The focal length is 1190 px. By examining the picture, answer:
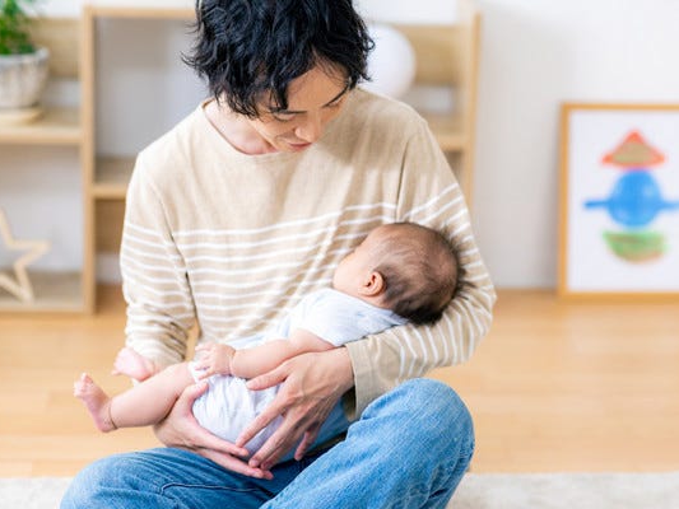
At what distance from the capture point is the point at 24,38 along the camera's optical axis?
3.07m

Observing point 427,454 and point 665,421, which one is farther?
point 665,421

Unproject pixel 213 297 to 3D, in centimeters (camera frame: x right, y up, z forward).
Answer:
(-20, -7, 187)

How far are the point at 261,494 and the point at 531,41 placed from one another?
1.90 metres

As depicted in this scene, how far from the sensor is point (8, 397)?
270 centimetres

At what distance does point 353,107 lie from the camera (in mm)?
1824

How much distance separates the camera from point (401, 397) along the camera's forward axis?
1.63m

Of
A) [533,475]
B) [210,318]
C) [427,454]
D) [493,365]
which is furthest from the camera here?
[493,365]

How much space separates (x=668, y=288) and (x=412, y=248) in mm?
1876

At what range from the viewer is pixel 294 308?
1.83 meters

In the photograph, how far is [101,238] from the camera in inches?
132

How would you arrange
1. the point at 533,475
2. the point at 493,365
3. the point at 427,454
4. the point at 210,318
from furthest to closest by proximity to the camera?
1. the point at 493,365
2. the point at 533,475
3. the point at 210,318
4. the point at 427,454

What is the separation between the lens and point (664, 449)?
2514mm

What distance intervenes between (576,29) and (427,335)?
177cm

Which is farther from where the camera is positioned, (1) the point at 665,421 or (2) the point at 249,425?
(1) the point at 665,421

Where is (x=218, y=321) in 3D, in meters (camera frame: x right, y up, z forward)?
(-0.19, -0.11, 1.89)

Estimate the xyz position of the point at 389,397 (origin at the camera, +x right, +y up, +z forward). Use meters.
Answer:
(0.07, -0.20, 1.64)

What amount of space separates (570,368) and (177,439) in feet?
4.63

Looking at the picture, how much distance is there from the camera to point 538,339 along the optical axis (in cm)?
311

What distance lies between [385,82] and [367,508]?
1.63 meters

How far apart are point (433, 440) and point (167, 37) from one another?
190 centimetres

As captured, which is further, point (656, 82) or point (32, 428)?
point (656, 82)

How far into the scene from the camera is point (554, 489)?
2.33 metres
